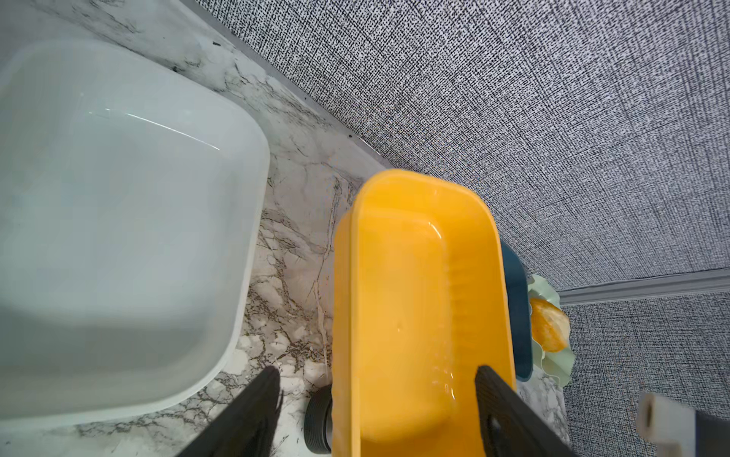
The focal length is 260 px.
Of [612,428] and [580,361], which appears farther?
[580,361]

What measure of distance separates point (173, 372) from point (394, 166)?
1.420 feet

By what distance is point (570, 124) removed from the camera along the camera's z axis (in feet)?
1.28

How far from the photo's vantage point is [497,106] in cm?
38.9

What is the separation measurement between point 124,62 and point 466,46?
36.3cm

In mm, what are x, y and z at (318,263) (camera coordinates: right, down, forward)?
(-69, 37, 324)

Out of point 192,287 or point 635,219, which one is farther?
point 635,219

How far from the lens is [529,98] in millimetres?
373

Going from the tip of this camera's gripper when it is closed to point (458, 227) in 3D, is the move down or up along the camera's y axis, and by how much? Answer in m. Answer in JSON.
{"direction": "up", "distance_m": 0.054}

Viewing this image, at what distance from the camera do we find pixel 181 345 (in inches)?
8.73

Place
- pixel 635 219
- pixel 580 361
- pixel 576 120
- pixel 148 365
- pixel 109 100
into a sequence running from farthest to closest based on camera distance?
pixel 580 361 → pixel 635 219 → pixel 576 120 → pixel 109 100 → pixel 148 365

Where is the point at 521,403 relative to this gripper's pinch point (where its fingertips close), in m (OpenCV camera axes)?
(0.042, -0.005, -0.023)

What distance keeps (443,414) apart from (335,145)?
347 mm

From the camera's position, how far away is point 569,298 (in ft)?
2.54

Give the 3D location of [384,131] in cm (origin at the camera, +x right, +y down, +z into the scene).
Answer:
(2.2, -16.8, 45.4)

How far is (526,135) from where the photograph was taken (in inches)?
16.45

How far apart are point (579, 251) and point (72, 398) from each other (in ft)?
2.77

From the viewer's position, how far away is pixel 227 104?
24.4cm

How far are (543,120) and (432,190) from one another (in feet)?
1.08

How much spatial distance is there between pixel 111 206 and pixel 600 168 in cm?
65.9

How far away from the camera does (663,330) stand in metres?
0.61

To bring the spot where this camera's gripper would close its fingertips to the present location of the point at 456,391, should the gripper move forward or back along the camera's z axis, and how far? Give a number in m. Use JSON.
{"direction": "forward", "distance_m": 0.101}

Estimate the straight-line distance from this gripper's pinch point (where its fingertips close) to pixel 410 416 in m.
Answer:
0.11

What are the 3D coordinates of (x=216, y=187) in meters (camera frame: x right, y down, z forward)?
(-0.168, -0.045, 0.273)

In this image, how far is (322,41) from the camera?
0.36 metres

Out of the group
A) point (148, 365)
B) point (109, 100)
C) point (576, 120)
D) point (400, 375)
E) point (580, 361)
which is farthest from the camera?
point (580, 361)

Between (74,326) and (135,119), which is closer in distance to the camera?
(74,326)
